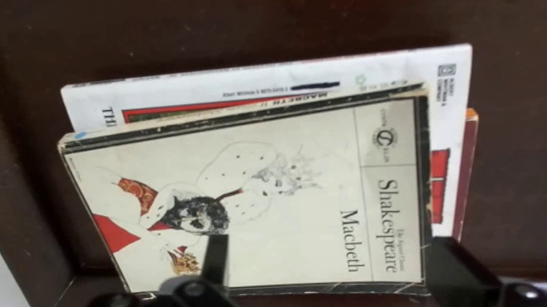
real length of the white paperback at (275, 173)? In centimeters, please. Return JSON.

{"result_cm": 17.5}

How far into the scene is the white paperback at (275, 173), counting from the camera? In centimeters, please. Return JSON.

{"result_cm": 21.6}

